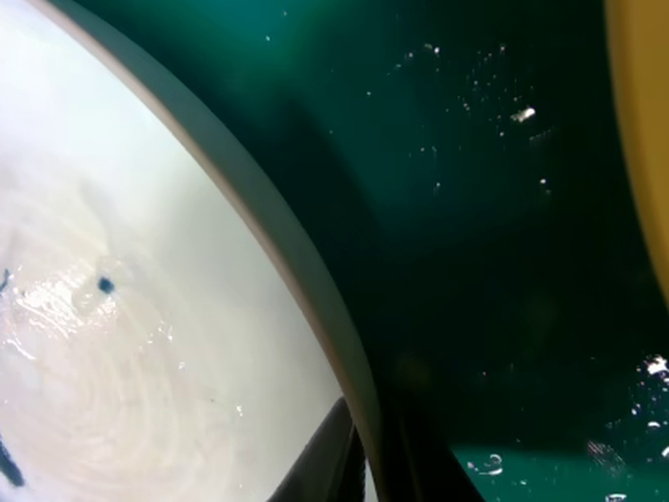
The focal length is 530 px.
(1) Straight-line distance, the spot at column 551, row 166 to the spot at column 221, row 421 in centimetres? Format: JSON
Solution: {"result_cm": 8.3}
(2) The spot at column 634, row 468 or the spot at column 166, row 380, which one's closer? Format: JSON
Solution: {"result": "spot at column 634, row 468"}
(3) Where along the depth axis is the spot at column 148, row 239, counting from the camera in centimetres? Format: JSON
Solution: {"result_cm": 10.1}
